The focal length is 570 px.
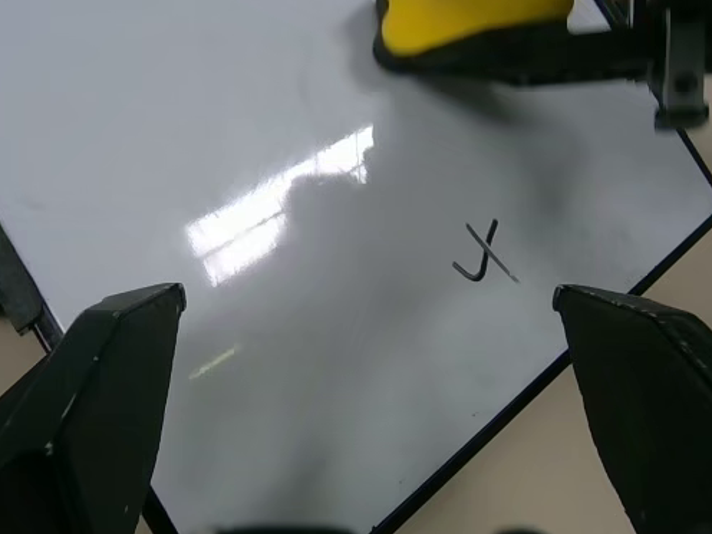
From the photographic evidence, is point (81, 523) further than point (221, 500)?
No

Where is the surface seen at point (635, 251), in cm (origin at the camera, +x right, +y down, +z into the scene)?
(11.1, -0.6, 23.0)

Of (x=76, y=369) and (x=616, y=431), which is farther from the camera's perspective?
(x=616, y=431)

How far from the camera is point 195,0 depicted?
0.576 ft

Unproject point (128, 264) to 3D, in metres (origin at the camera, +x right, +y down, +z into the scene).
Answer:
(-0.060, -0.001, 0.147)

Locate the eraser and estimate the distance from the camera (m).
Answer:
(470, 5), 0.189 m

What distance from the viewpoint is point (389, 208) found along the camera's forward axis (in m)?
0.19

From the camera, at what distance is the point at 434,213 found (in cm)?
19.4

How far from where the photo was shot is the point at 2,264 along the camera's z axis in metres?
0.13

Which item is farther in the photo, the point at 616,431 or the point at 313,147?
the point at 313,147

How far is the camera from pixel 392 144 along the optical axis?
194 mm

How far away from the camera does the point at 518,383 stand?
189 mm

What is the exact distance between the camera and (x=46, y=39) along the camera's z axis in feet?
0.50

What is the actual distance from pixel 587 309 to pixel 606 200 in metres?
0.15

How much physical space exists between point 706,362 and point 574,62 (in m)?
0.13

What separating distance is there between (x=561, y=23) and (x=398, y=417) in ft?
0.43

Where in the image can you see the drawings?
(485, 257)

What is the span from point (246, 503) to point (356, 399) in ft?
0.14

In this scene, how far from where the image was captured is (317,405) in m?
0.16
